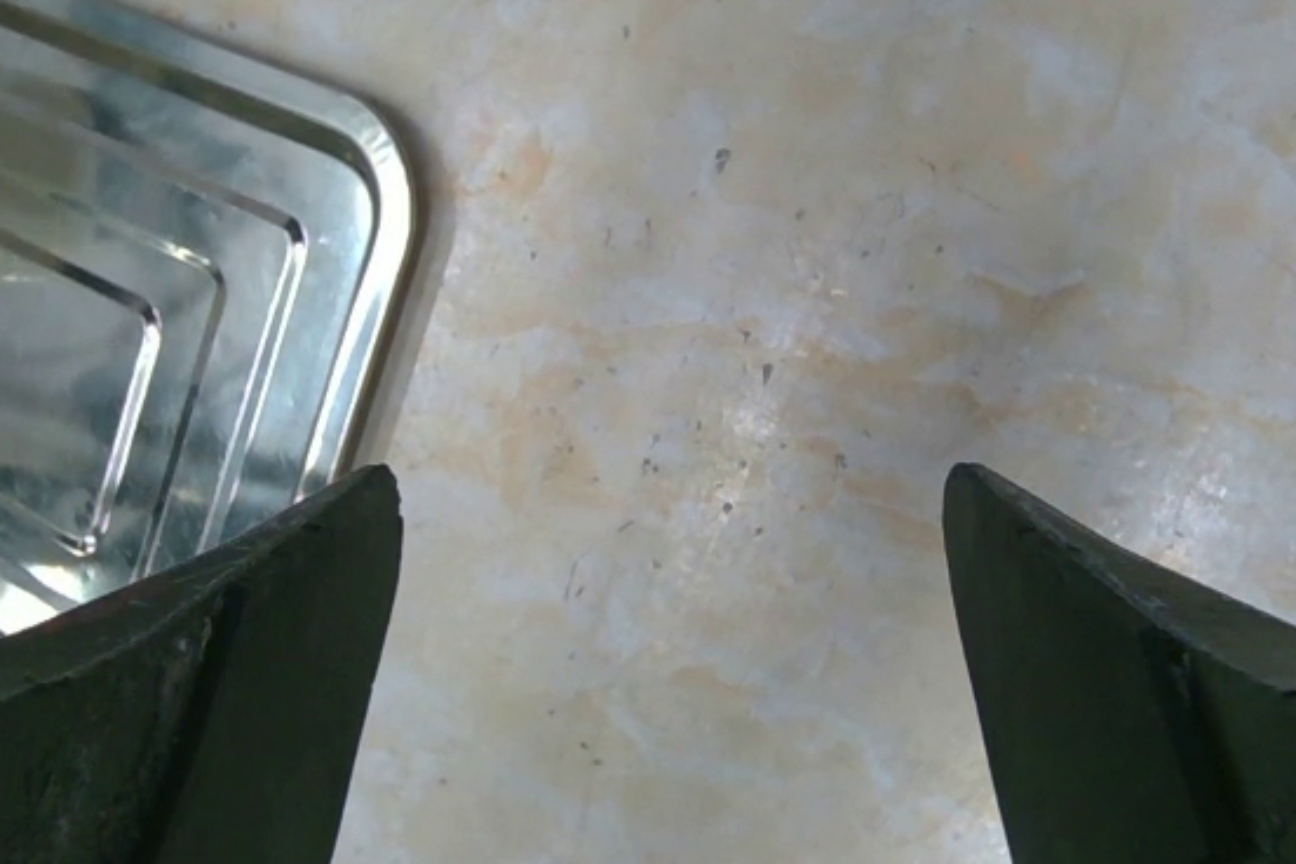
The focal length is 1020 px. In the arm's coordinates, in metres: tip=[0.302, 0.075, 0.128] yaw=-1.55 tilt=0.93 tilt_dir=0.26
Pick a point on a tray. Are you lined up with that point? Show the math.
Tray: pixel (43, 390)
Where the gripper would land if it went straight down: (816, 442)
Error right in the picture ≈ -0.264 m
Error up in the picture ≈ 0.009 m
Picture right, in the arm's axes = (cos(yaw), sin(yaw)) = (cos(-1.55), sin(-1.55)) = (0.021, -1.000)
Picture up, in the arm's axes = (-sin(yaw), cos(yaw)) = (1.000, 0.021)
Move = error right · picture right + error up · picture up = -0.264 · (0.021, -1.000) + 0.009 · (1.000, 0.021) = (0.003, 0.264) m
Goal = tip + move = (0.302, 0.075) + (0.003, 0.264) = (0.305, 0.339) m
Length of the move = √(0.003² + 0.264²) = 0.264 m
Lined up (within 0.02 m)? 0.264 ≥ 0.02, so no
